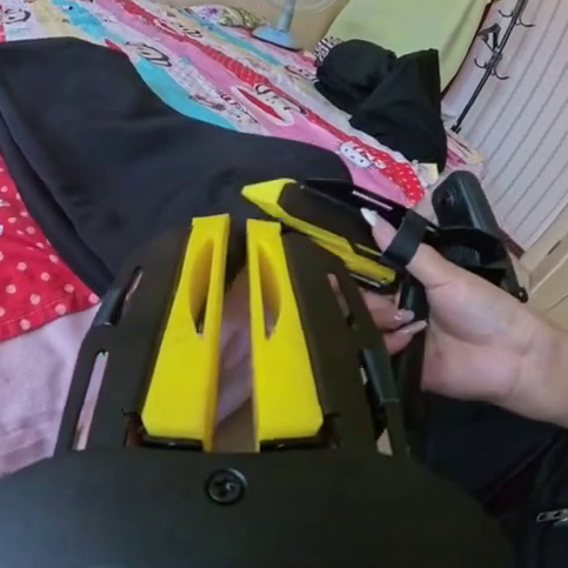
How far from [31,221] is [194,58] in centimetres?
84.1

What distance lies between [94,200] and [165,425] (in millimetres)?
294

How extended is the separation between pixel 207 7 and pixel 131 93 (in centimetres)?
153.5

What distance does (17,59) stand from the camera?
32.0cm

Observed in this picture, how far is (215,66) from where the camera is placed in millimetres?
837

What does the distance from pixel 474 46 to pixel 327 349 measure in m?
2.949

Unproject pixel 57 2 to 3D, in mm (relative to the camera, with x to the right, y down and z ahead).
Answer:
(-909, -1125, 805)

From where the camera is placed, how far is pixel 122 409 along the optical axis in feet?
0.210

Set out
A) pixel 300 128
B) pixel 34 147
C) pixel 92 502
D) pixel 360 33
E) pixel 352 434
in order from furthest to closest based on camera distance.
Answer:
pixel 360 33, pixel 300 128, pixel 34 147, pixel 352 434, pixel 92 502

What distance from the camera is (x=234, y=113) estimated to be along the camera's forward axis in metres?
0.653

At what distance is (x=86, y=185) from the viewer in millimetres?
291

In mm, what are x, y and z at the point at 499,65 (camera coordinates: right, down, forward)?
(1737, -1566, 1899)

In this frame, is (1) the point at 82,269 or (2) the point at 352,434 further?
(1) the point at 82,269

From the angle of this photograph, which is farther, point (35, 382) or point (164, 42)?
point (164, 42)

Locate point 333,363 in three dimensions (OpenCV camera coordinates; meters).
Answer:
(0.012, 0.019, 0.080)

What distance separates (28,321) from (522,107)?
3.073 m

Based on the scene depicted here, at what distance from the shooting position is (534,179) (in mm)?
2246

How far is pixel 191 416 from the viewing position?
2.61 inches

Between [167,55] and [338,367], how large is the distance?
1019 mm

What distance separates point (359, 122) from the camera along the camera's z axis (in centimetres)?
88.6

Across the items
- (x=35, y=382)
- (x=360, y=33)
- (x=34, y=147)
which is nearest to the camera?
(x=35, y=382)

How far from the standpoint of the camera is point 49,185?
263mm

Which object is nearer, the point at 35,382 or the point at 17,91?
the point at 35,382
